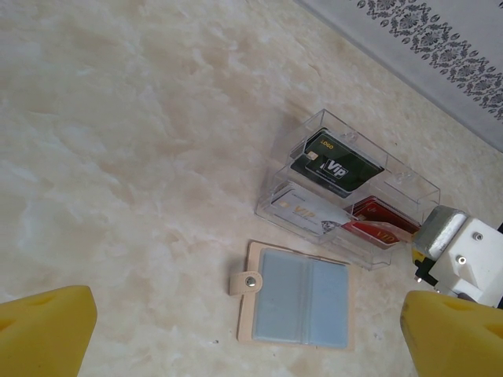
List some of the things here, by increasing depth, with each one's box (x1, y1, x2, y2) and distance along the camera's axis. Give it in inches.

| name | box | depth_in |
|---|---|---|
| green VIP card | [292, 129, 384, 198] | 13.3 |
| beige card holder wallet | [229, 241, 354, 350] | 13.7 |
| white VIP card | [269, 182, 351, 236] | 13.7 |
| clear acrylic card rack | [255, 109, 440, 269] | 13.7 |

